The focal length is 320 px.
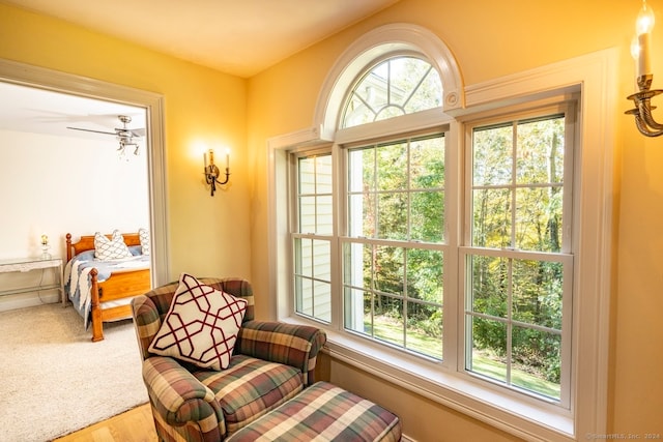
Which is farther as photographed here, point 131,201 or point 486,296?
point 131,201

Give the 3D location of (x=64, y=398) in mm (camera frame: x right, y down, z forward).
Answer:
(-2012, 1336, 2393)

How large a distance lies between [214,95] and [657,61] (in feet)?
8.59

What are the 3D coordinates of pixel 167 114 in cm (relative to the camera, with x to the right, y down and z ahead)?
(-121, -79, 235)

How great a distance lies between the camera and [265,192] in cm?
265

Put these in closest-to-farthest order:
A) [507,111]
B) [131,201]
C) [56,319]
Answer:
1. [507,111]
2. [56,319]
3. [131,201]

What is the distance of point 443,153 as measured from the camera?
5.71ft

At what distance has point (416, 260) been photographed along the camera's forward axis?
1.88 meters

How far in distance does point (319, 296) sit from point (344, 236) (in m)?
0.60

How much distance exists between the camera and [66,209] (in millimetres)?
4938

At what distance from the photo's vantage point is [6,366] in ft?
9.45

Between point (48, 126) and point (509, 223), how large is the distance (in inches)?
219

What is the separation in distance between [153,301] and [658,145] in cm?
255

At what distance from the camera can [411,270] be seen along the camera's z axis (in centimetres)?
191

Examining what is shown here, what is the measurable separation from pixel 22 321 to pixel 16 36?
3.90 metres

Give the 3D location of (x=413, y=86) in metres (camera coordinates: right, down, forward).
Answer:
(0.48, -0.79, 1.86)

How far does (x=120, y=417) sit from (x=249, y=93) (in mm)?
2644

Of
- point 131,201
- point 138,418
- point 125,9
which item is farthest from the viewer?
point 131,201

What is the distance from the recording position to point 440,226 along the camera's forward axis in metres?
1.77

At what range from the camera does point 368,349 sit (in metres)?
2.03

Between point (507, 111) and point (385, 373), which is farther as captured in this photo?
point (385, 373)

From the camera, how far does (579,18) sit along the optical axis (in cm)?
125

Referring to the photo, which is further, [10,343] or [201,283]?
[10,343]
